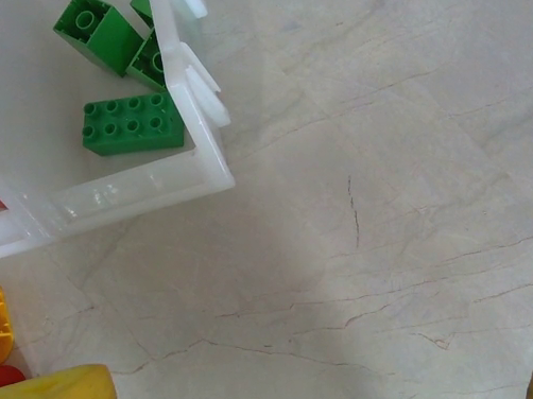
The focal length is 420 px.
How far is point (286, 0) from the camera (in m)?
0.295
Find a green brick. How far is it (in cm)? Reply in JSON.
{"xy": [144, 67], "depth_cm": 27.7}
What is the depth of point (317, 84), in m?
0.278
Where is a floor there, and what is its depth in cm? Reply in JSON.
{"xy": [435, 226], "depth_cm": 24.6}
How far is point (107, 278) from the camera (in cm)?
28.0
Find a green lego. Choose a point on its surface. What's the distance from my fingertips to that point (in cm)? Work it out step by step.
Where the fingertips would meet: pixel (320, 385), depth ≈ 9.3 cm
Green lego: pixel (133, 123), depth ≈ 27.2 cm
Ahead = object depth - fingertip depth = 27.2 - 9.3 = 17.9 cm
Right of the fingertips ≈ -12.0 cm
Down from the fingertips ≈ -10.4 cm
Distance = sqrt(ahead^2 + right^2 + down^2) = sqrt(17.9^2 + (-12.0)^2 + (-10.4)^2) = 23.9 cm
